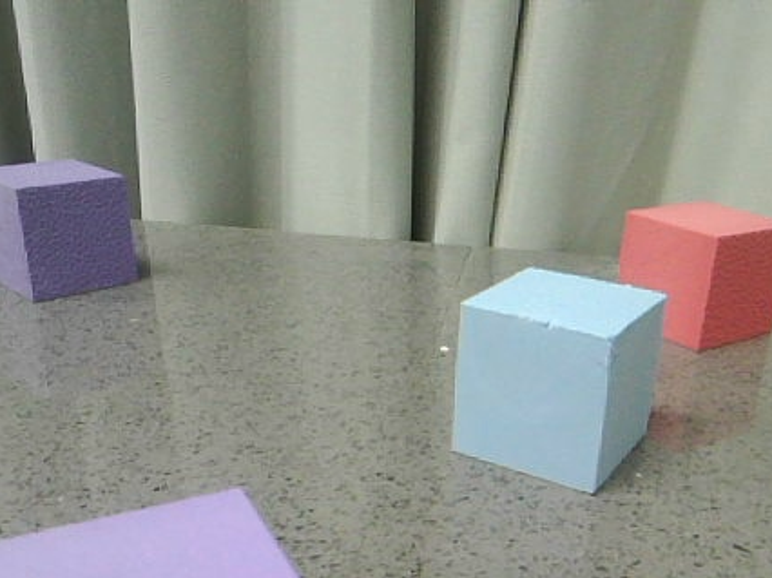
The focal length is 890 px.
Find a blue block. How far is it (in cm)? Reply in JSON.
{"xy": [559, 348], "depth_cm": 30.9}
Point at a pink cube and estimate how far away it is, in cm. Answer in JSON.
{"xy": [716, 258], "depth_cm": 43.6}
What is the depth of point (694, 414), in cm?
38.6
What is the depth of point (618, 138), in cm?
59.8
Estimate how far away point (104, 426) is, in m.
0.349
